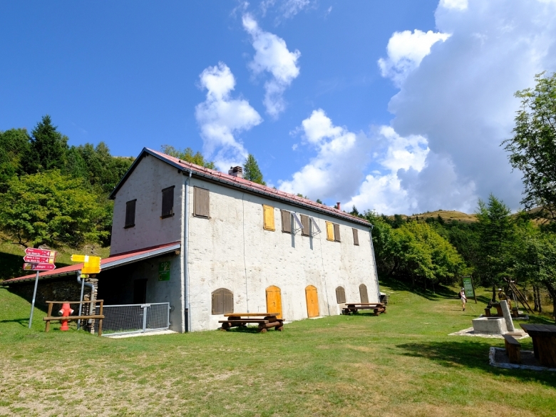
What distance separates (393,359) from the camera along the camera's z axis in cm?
764

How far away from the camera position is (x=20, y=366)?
6.50 meters

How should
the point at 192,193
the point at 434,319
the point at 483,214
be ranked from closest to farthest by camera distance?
the point at 192,193 < the point at 434,319 < the point at 483,214

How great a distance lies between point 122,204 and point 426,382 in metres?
17.4

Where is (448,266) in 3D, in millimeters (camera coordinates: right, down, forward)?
(20746, 7099, 43200)

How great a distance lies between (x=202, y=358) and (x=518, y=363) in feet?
21.9

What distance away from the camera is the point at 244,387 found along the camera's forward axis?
557cm

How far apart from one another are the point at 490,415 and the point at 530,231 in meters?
38.7

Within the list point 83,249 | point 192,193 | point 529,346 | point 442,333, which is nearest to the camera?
point 529,346

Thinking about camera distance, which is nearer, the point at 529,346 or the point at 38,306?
the point at 529,346

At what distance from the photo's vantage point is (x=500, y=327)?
11965mm

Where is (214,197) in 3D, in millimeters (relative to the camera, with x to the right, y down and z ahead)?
(-3183, -528, 16510)

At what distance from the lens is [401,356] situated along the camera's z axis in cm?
797

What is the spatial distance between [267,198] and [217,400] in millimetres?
14840

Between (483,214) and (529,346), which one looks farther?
(483,214)

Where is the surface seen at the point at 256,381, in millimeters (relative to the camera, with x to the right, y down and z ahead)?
(-391, 3052, 5937)

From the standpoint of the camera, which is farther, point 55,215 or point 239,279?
point 55,215

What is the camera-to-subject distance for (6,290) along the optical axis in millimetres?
15772

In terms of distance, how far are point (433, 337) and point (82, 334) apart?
37.7 feet

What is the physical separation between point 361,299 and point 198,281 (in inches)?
601

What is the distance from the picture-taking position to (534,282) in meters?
23.8

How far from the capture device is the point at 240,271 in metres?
16.7

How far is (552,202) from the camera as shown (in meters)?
8.44
